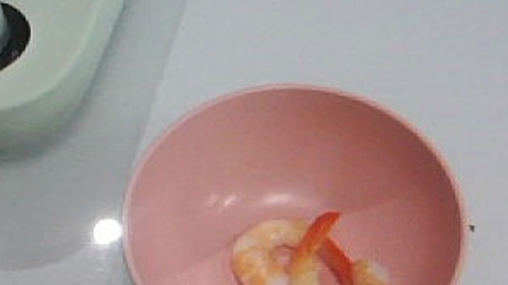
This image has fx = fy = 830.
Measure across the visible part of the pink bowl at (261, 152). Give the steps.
Physical size ~ 13.2 cm
Edges: (125, 231), (464, 231)
Size in the image = 464 - 125 = 339 px
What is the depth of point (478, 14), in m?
0.476
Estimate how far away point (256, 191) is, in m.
0.378
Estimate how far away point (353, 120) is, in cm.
36.2
